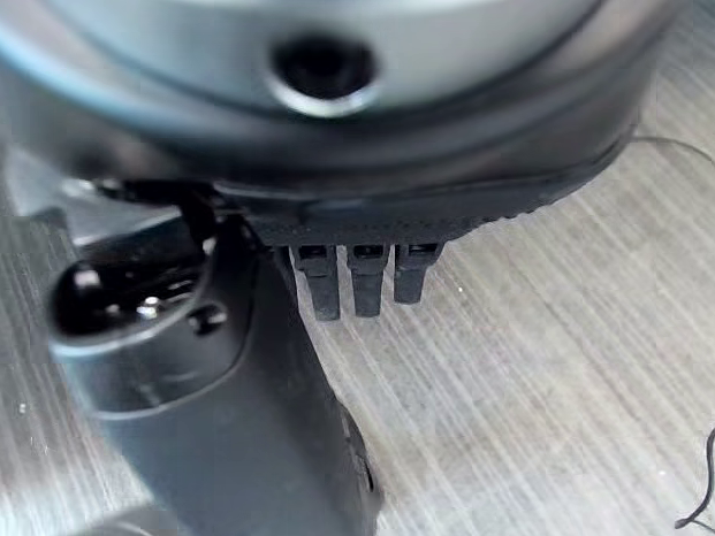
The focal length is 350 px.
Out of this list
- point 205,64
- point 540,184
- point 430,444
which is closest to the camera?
point 205,64

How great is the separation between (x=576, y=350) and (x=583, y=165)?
61.0 cm

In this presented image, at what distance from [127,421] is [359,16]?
2.52 inches

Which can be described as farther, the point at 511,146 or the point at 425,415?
the point at 425,415

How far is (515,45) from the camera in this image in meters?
0.048

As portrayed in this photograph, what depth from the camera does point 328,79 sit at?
5.0cm

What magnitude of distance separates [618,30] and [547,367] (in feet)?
2.007

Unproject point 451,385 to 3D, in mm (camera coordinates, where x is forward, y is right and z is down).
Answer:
(564, 156, 195)

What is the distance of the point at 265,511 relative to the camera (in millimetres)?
74

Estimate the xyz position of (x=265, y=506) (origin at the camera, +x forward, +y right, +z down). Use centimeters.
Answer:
(7.3, -2.0, 5.1)

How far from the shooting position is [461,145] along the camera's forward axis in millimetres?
56

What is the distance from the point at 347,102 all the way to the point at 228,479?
68 millimetres

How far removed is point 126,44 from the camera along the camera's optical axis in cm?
4.3

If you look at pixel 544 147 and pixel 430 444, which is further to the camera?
pixel 430 444

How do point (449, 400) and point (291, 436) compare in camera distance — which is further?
point (449, 400)

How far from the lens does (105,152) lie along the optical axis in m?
0.049

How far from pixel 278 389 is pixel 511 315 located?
1.963ft

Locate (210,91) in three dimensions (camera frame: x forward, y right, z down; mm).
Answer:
(47, -19, -23)

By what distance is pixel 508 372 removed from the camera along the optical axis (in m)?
0.563

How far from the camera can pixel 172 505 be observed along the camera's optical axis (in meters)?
0.065

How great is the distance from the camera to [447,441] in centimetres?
54.0

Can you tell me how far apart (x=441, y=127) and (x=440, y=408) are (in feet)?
1.881

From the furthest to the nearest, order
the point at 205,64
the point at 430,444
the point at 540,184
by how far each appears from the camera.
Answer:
the point at 430,444 > the point at 540,184 > the point at 205,64
